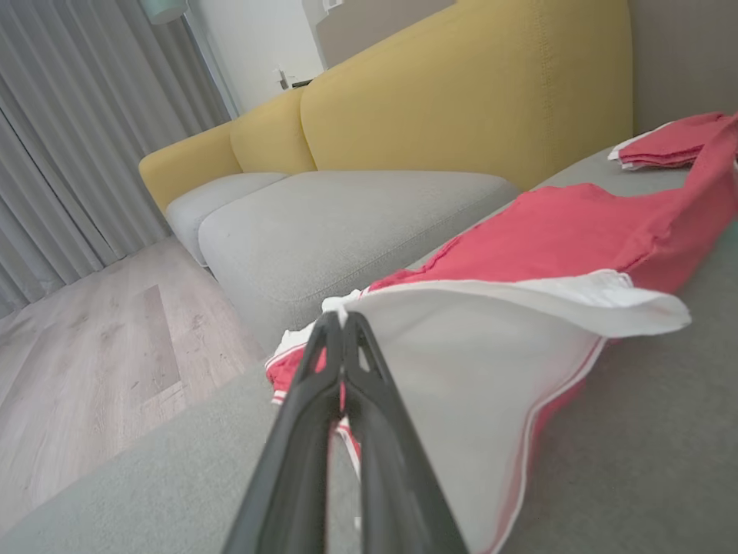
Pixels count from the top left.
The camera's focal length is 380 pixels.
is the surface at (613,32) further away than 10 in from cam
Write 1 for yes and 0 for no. 1
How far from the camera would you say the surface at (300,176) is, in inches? 54.8 in.
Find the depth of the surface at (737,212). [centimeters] 31.8 cm.
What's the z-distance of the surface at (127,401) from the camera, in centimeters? 109.6 cm.
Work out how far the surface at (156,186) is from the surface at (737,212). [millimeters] 2814 mm.
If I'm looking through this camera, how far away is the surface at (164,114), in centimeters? 303.6 cm.
